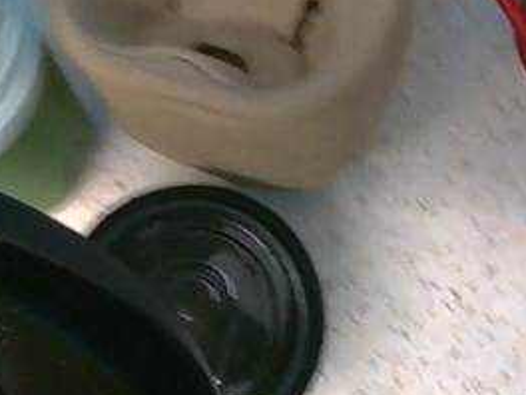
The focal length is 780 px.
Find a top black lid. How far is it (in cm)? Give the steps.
Pixel: (220, 254)
Edge pixels: (156, 191), (312, 378)
Apparent span = √((312 − 156)² + (378 − 191)²) = 244 px
True span ≈ 8.0 cm
Depth = focal length × true span / apparent span = 780 × 8.0 / 244 = 25.6 cm
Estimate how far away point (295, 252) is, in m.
0.260
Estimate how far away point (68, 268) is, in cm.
6.7
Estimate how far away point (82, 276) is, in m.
0.067
